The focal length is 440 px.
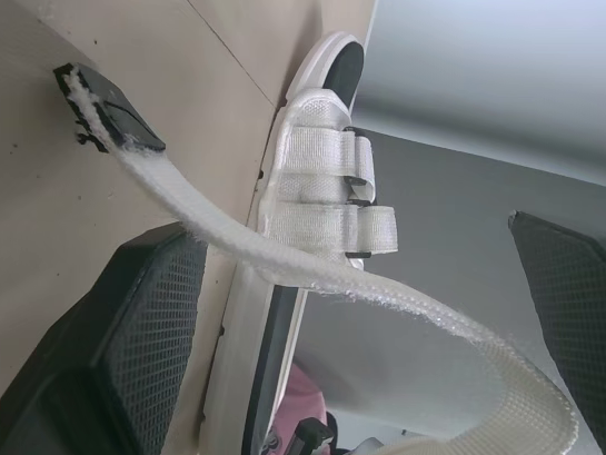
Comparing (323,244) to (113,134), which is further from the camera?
(323,244)

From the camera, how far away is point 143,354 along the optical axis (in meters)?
0.068

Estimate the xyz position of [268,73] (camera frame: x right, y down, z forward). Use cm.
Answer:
(-1.8, -8.2, 23.2)

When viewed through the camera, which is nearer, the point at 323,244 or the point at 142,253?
the point at 142,253

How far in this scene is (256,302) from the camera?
0.760ft

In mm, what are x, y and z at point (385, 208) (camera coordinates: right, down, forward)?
(45, -11, 240)

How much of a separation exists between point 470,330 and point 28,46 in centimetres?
9.7

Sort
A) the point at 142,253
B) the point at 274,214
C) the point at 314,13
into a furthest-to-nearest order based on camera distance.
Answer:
the point at 314,13
the point at 274,214
the point at 142,253

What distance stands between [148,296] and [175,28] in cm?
9.2

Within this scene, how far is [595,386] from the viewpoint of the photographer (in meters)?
0.071

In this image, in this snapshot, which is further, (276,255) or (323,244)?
(323,244)

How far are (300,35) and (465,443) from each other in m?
0.255

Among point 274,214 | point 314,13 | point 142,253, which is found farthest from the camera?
point 314,13

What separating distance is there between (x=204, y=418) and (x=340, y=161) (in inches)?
6.52

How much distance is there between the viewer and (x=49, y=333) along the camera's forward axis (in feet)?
0.206

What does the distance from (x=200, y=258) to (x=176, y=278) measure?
0.053ft

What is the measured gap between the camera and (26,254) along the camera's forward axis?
0.297 ft

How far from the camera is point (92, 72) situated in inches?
3.49

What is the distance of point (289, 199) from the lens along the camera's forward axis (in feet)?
0.744

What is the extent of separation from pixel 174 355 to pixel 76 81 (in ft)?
0.175

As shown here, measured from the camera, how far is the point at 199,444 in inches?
9.47

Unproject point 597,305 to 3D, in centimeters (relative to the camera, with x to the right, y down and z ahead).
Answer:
(4.8, 1.3, 6.9)

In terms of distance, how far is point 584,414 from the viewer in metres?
0.074
